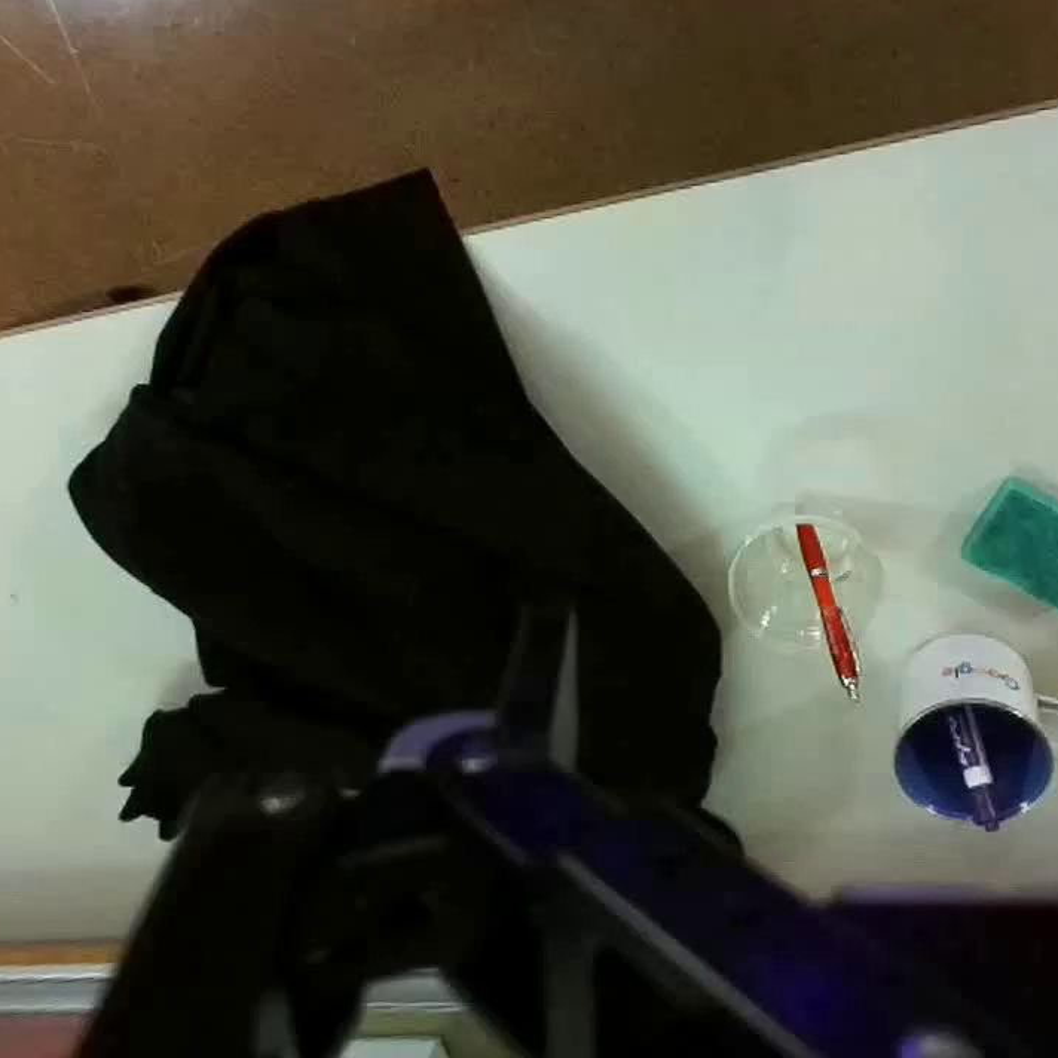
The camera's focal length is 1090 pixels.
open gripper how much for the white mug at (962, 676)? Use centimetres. Around 9.0cm across.
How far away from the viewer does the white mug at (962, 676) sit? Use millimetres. Its depth is about 694mm.
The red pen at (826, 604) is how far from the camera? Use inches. 26.9in from the camera.
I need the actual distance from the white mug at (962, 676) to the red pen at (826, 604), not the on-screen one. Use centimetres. Estimated: 10.0cm.
